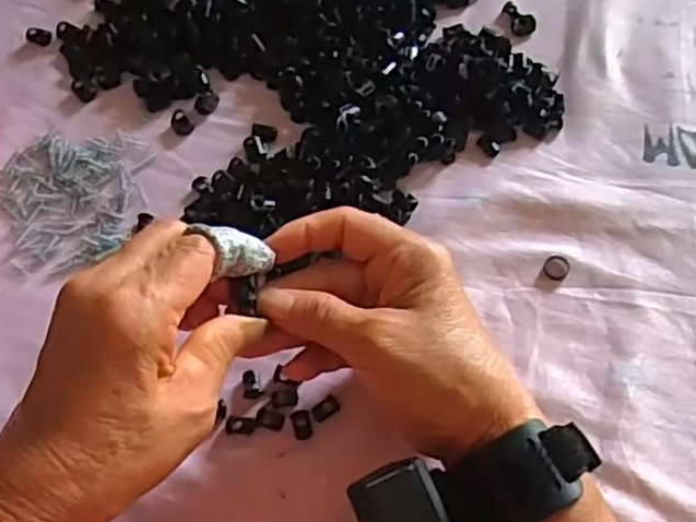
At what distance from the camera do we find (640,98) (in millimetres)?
440

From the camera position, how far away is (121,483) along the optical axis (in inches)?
10.26

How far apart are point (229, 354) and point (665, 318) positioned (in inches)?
9.05

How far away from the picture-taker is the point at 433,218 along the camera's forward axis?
40.9 cm

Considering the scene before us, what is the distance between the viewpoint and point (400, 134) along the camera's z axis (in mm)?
425

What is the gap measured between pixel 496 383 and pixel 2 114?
0.352 meters

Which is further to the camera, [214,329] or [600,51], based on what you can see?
[600,51]

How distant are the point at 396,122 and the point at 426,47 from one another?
0.215 ft

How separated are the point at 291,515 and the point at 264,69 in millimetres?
275

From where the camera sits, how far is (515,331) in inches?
15.02

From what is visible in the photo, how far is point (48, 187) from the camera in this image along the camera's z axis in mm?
429

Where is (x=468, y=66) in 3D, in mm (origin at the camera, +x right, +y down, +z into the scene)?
(73, -119, 439)

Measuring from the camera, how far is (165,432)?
269 mm

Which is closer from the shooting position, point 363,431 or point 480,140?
point 363,431

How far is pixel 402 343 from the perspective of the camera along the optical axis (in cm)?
29.7

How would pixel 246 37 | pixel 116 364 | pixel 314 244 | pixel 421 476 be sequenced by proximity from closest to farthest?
pixel 116 364 → pixel 421 476 → pixel 314 244 → pixel 246 37

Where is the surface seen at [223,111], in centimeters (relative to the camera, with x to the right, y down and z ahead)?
(-7.8, -9.4, 45.3)

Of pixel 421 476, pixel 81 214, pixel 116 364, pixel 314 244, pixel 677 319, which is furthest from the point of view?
pixel 81 214

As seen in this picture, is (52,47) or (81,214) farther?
(52,47)

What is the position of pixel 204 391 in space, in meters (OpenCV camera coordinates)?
(-0.057, 0.052, 0.287)

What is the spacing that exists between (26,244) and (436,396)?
0.258m

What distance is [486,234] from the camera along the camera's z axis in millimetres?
402

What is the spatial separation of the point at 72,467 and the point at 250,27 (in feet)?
1.024
